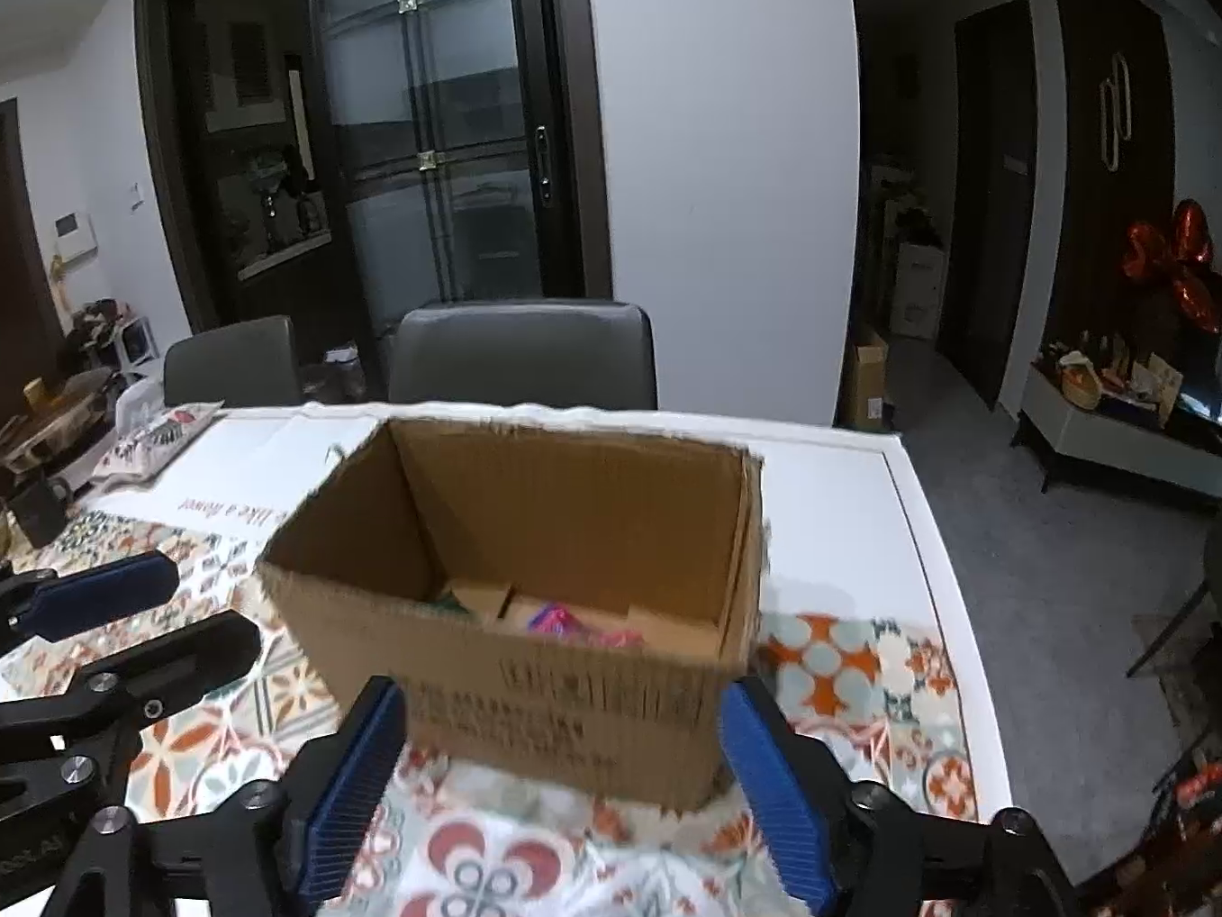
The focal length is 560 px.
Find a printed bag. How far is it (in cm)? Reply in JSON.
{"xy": [151, 444], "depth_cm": 65.7}
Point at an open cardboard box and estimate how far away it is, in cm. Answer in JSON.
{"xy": [556, 705], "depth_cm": 22.9}
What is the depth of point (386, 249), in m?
1.45
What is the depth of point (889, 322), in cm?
285.8
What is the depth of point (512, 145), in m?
1.18
